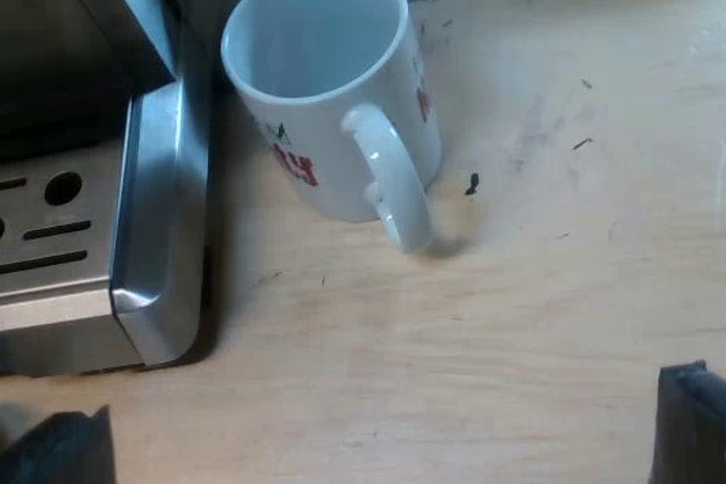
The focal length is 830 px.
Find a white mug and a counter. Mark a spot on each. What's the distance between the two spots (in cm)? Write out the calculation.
White mug: at (321, 71), depth ≈ 40.9 cm
Counter: at (525, 329), depth ≈ 36.2 cm
Gap in the image plane ≈ 15.4 cm
Depth gap = 40.9 − 36.2 = 4.7 cm
Straight-line distance = √(gap in the image plane² + depth gap²) = √(15.4² + 4.7²) = 16.1 cm
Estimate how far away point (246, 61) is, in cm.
36.5
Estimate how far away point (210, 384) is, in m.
0.39
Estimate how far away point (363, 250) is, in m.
0.40
